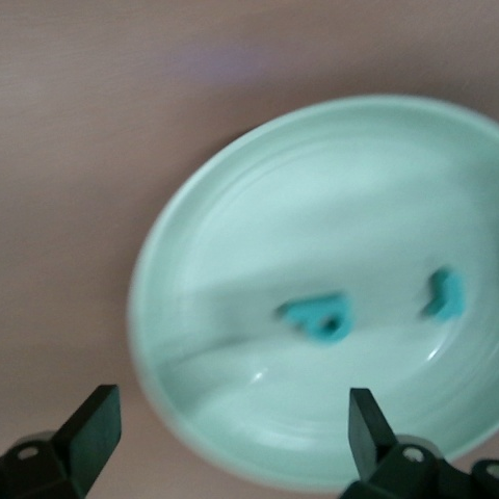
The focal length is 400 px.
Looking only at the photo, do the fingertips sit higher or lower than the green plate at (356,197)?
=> In the photo, the fingertips appear lower than the green plate at (356,197).
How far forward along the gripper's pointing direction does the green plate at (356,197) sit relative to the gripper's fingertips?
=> Around 24 mm forward.
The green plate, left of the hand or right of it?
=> Going by the photo, right.
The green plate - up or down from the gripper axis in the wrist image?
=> The gripper should go up.
